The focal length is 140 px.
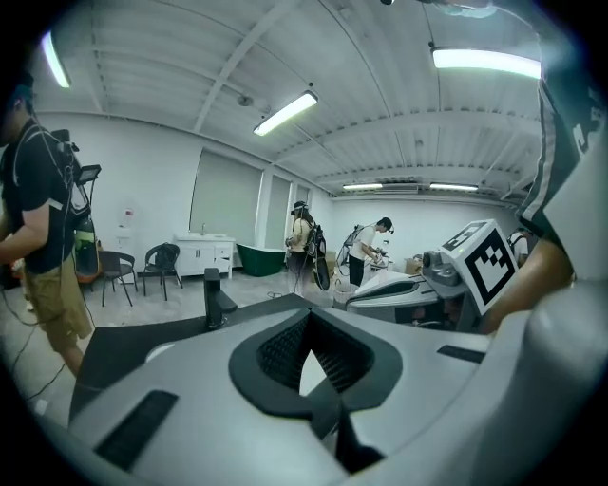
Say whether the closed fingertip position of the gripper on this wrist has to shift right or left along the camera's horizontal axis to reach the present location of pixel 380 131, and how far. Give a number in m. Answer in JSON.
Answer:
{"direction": "right", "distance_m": 1.091}

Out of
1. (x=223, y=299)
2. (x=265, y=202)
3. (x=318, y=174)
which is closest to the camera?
(x=223, y=299)

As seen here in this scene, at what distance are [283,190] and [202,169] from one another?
2.17 meters

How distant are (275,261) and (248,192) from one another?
1806mm

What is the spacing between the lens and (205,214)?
8.390ft

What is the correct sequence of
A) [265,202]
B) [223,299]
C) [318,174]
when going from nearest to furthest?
[223,299], [265,202], [318,174]

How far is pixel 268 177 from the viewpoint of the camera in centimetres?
349.9

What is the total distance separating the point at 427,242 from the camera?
3661 millimetres

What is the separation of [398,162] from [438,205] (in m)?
2.19

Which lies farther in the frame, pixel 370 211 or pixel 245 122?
pixel 370 211

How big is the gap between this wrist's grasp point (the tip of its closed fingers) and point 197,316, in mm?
1946

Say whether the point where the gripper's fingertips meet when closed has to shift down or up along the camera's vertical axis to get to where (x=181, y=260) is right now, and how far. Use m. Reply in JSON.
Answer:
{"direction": "down", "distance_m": 0.271}

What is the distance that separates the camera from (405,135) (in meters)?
1.83

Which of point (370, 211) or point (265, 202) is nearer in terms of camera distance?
point (265, 202)

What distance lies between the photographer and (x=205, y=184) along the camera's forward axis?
2.46 m

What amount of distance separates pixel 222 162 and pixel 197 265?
7.217 ft

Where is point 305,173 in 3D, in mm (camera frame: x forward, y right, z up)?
(4108, -55, 2047)

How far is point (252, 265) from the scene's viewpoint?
2819 mm

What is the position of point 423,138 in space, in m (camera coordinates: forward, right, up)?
(1.728, 1.987, 1.761)

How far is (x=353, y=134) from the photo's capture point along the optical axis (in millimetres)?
1939

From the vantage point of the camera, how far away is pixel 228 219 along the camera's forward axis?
2.96m

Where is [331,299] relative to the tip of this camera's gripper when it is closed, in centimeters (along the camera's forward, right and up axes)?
(218.8, 39.5, -94.8)

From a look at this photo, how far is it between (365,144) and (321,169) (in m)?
1.66

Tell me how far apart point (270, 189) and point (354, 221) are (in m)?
3.21

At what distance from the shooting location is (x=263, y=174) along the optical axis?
342.1 centimetres

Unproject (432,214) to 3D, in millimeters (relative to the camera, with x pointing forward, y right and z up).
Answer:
(3567, 3890, 821)

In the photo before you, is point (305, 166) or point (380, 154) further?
point (305, 166)
